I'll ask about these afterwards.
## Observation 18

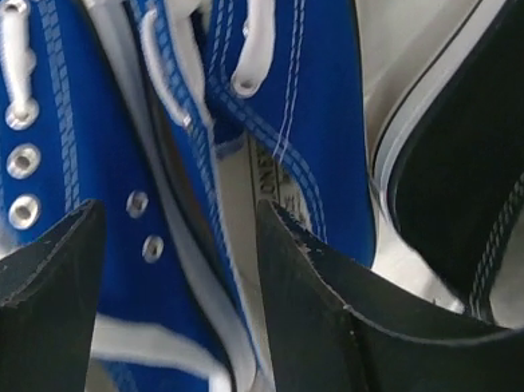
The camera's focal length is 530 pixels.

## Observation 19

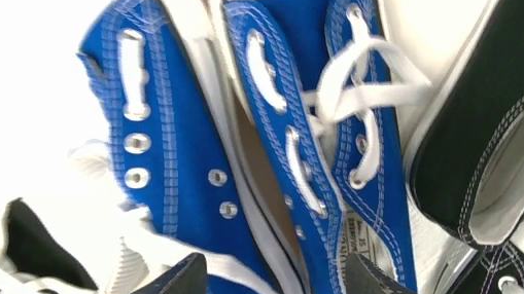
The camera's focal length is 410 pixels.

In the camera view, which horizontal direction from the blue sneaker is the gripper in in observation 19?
Right
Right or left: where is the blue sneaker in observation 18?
Left
